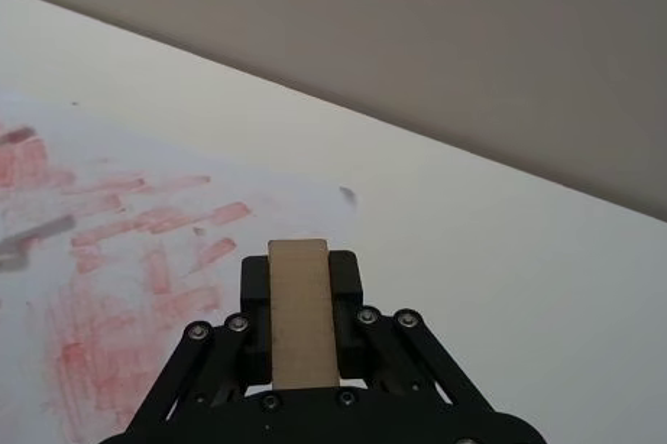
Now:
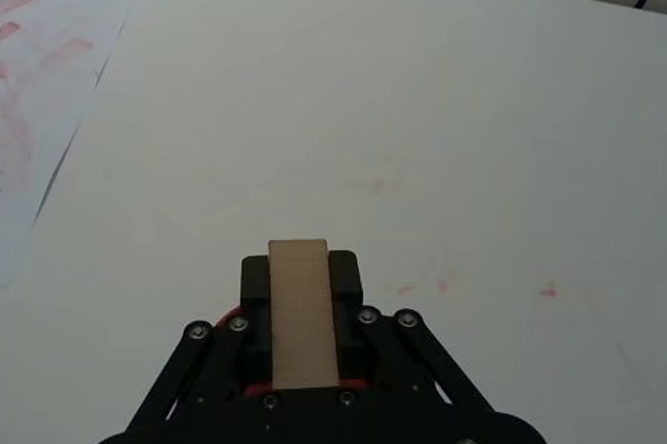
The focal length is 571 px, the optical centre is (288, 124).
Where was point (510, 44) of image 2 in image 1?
out of view
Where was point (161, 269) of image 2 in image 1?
out of view
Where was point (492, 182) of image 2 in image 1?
out of view
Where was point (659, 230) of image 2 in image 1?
out of view
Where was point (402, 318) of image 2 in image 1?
on the gripper
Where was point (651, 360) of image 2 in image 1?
out of view
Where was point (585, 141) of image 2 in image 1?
out of view
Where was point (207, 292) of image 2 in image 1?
out of view
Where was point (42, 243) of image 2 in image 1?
out of view
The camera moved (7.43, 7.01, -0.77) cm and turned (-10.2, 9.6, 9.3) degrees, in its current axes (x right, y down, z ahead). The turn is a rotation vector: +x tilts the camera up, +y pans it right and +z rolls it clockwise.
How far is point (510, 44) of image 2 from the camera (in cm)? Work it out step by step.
In image 1: out of view, so can't triangulate
Estimated depth ≈ 33.2 cm
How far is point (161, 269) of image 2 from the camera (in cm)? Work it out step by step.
In image 1: out of view, so can't triangulate
Estimated depth ≈ 23.4 cm
